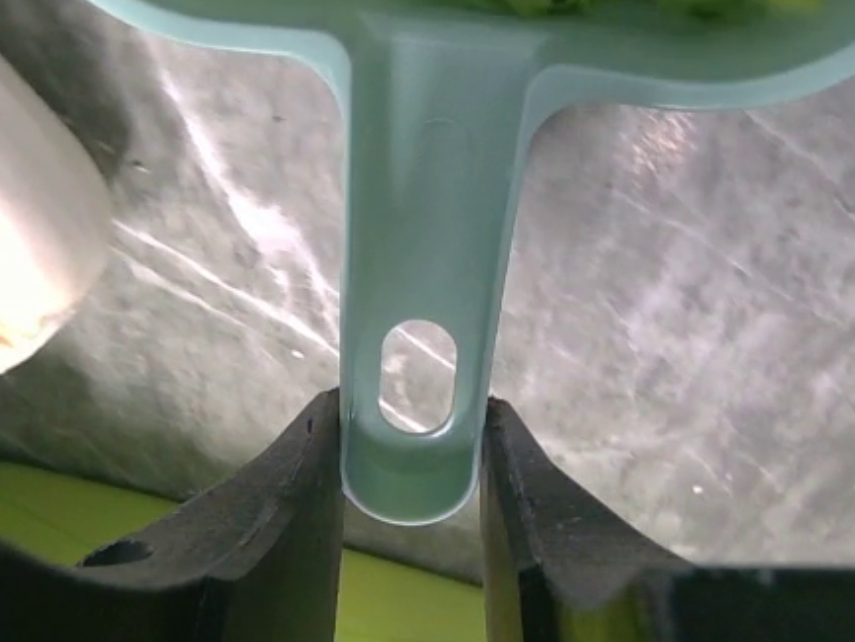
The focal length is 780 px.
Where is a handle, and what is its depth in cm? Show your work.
Position in the image: (439, 143)
Opposite edges: (346, 266), (503, 282)
Size in the image = sqrt((503 - 346)^2 + (282 - 266)^2) = 158 px
True size ≈ 2.4 cm
Distance from the camera = focal length * true size / size in the image = 780 * 2.4 / 158 = 11.8 cm
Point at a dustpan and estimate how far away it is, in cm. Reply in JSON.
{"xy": [447, 89], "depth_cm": 10.7}
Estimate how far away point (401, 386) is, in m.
0.226
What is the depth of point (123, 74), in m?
0.171
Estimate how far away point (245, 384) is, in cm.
23.9
